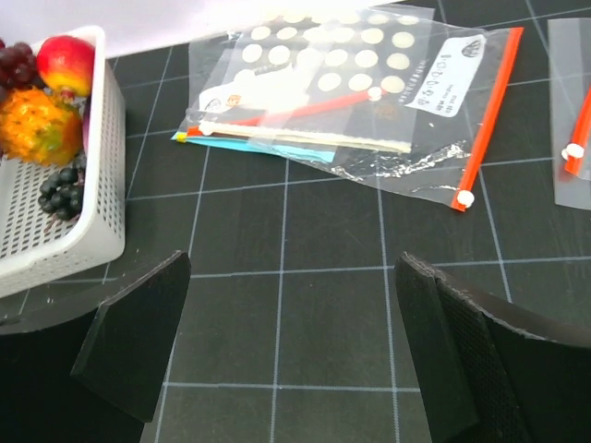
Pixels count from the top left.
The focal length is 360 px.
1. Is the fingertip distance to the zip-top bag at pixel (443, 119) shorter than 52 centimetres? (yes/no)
yes
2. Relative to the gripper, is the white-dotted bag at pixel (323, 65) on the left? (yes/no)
no
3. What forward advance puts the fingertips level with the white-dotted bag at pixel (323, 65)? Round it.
about 39 centimetres
